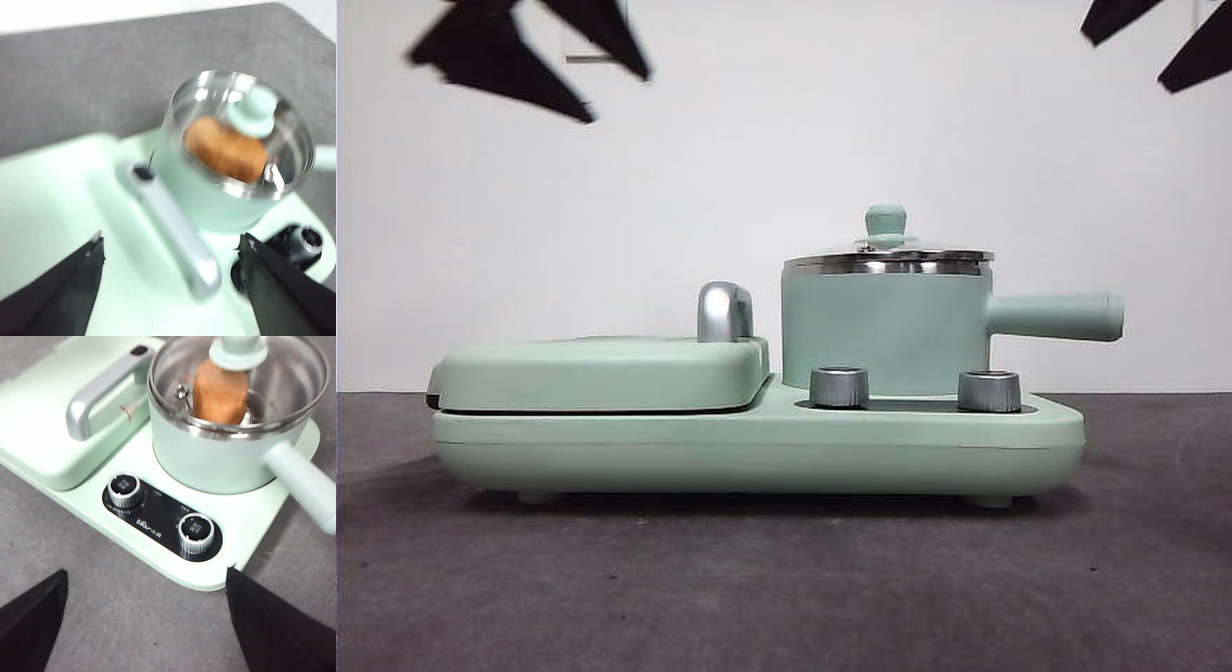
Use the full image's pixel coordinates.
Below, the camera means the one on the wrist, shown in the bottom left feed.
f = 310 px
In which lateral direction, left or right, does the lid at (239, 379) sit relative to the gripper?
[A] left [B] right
[B]
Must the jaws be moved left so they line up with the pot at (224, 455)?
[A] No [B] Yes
[A]
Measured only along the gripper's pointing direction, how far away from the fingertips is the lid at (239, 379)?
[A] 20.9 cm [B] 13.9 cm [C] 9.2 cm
[A]
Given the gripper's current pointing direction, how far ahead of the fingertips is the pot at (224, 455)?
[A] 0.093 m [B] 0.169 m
[B]
